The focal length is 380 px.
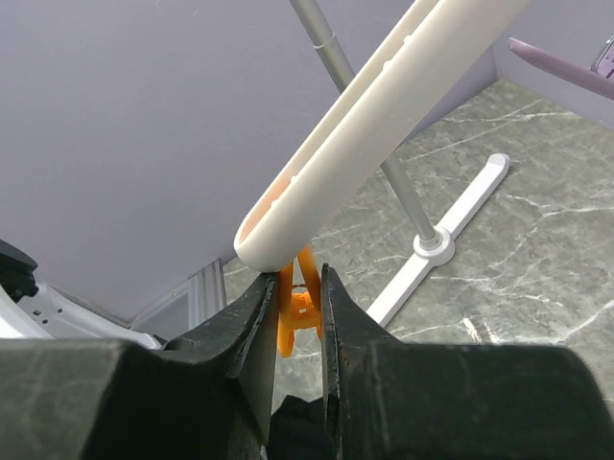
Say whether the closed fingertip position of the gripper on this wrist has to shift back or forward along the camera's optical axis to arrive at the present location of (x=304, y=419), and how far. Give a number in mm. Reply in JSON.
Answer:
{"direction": "forward", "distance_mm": 347}

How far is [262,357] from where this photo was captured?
0.088 meters

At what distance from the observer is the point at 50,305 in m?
0.435

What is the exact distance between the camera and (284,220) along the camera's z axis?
119 millimetres

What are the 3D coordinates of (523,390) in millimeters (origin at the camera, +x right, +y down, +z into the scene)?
(17, 13, 31)

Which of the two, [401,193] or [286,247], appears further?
[401,193]

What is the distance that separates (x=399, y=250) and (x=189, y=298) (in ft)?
1.592

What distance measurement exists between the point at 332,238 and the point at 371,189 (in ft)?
0.417

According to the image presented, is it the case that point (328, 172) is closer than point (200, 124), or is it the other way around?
point (328, 172)

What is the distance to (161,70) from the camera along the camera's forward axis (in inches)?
23.63

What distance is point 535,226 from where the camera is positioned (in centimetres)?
52.3

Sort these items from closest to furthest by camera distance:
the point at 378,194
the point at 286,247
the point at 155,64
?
1. the point at 286,247
2. the point at 155,64
3. the point at 378,194

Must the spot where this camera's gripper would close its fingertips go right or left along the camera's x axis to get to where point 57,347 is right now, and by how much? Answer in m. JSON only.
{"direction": "left", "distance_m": 0.018}

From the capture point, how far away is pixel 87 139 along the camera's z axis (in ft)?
2.078

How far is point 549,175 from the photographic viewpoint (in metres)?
0.559

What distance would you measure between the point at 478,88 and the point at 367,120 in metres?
0.775

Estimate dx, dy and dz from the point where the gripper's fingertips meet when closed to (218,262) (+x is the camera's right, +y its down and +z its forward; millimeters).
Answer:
(-215, 60, 718)

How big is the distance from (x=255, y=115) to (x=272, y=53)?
0.364 feet

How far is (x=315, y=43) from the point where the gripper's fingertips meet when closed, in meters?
0.271

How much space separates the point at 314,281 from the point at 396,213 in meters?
0.554

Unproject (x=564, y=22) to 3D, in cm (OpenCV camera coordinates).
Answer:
(35.6, -29.3, 53.1)

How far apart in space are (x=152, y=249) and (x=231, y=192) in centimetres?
21.7

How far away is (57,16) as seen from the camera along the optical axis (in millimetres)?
526

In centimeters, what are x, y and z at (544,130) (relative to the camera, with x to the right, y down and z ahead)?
(37.8, -16.0, 61.3)

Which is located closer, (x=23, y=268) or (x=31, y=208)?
(x=23, y=268)

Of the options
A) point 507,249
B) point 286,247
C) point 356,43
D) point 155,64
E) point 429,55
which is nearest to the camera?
point 429,55

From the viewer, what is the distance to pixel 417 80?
10.4 cm
